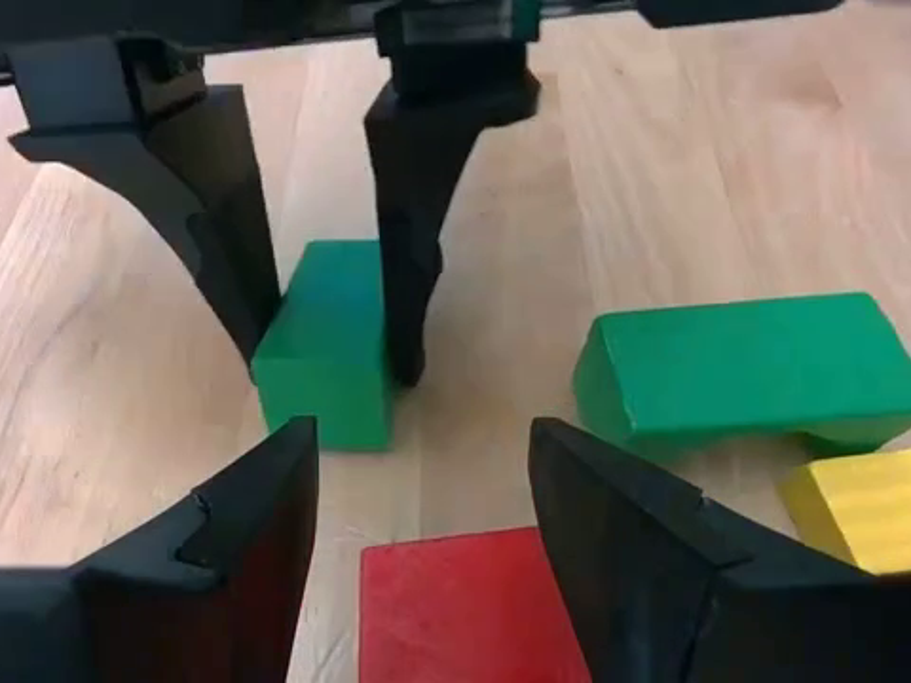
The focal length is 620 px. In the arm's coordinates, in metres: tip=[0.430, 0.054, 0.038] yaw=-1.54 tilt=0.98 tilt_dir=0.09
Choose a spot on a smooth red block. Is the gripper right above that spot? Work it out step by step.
Smooth red block: pixel (464, 613)
Where the gripper would land: (427, 532)
Gap right in the image: about 0.006 m
Gap up in the image: about -0.020 m
Image right, in the arm's axes = (cos(yaw), sin(yaw)) = (cos(-1.54), sin(-1.54)) = (0.031, -1.000)
Image up, in the arm's axes = (-sin(yaw), cos(yaw)) = (1.000, 0.031)
Move = gap right * image right + gap up * image up = 0.006 * (0.031, -1.000) + (-0.020) * (1.000, 0.031) = (-0.020, -0.007) m
New position = tip + move = (0.430, 0.054) + (-0.020, -0.007) = (0.410, 0.047) m
Length of the move = sqrt((-0.020)^2 + (-0.007)^2) = 0.021 m
Lined up (within 0.02 m)? 0.021 >= 0.02, so no
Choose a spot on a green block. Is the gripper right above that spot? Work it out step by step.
Green block: pixel (699, 376)
Where the gripper would land: (427, 532)
Gap right in the image: about 0.058 m
Gap up in the image: about 0.020 m
Image right, in the arm's axes = (cos(yaw), sin(yaw)) = (cos(-1.54), sin(-1.54)) = (0.031, -1.000)
Image up, in the arm's axes = (-sin(yaw), cos(yaw)) = (1.000, 0.031)
Move = gap right * image right + gap up * image up = 0.058 * (0.031, -1.000) + 0.020 * (1.000, 0.031) = (0.022, -0.057) m
New position = tip + move = (0.430, 0.054) + (0.022, -0.057) = (0.452, -0.003) m
Length of the move = sqrt(0.022^2 + (-0.057)^2) = 0.061 m
Lined up (within 0.02 m)? 0.061 >= 0.02, so no
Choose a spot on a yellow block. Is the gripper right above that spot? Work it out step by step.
Yellow block: pixel (881, 503)
Where the gripper would land: (427, 532)
Gap right in the image: about 0.092 m
Gap up in the image: about -0.002 m
Image right, in the arm's axes = (cos(yaw), sin(yaw)) = (cos(-1.54), sin(-1.54)) = (0.031, -1.000)
Image up, in the arm's axes = (-sin(yaw), cos(yaw)) = (1.000, 0.031)
Move = gap right * image right + gap up * image up = 0.092 * (0.031, -1.000) + (-0.002) * (1.000, 0.031) = (0.001, -0.092) m
New position = tip + move = (0.430, 0.054) + (0.001, -0.092) = (0.431, -0.038) m
Length of the move = sqrt(0.001^2 + (-0.092)^2) = 0.092 m
Lined up (within 0.02 m)? 0.092 >= 0.02, so no
